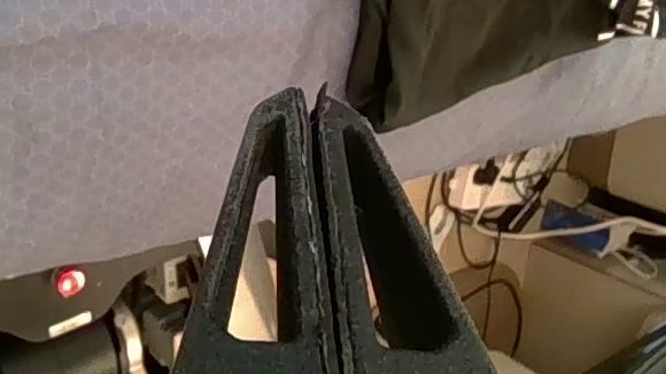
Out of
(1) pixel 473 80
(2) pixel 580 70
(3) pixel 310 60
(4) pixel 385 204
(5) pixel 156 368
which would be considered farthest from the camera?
(5) pixel 156 368

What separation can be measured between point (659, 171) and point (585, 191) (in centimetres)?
16.8

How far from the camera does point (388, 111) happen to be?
33.1cm

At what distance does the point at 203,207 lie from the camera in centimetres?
32.3

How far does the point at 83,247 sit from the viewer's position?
29.8 centimetres

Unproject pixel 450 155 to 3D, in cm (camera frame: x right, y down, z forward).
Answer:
(6.5, -1.9, 43.5)

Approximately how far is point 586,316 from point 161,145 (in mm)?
1441

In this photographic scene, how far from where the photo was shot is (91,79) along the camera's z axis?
0.241 m

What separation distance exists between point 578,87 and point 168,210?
0.285 metres

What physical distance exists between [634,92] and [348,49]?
0.303 m

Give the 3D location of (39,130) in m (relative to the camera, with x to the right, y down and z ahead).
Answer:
(-0.098, -0.019, 0.238)

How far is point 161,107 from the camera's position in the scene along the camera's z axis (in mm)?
267

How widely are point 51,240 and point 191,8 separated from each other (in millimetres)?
105

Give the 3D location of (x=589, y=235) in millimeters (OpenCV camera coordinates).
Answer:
(506, 94, 1575)

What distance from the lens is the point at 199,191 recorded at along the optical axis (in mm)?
311

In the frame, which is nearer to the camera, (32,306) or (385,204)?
(385,204)

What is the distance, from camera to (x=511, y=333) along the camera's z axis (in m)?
1.676

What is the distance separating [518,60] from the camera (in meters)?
0.391

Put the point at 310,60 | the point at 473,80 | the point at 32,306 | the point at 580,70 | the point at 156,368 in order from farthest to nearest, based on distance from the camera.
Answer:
the point at 156,368
the point at 32,306
the point at 580,70
the point at 473,80
the point at 310,60

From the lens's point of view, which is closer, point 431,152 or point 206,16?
point 206,16

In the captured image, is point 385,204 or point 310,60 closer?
point 385,204

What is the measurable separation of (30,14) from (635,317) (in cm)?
146.8

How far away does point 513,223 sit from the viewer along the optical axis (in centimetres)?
155.4
